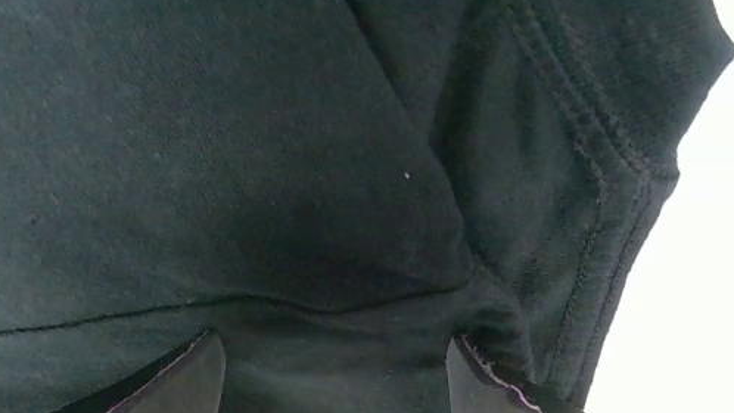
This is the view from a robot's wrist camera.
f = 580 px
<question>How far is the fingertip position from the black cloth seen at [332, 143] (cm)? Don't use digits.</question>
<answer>six centimetres</answer>
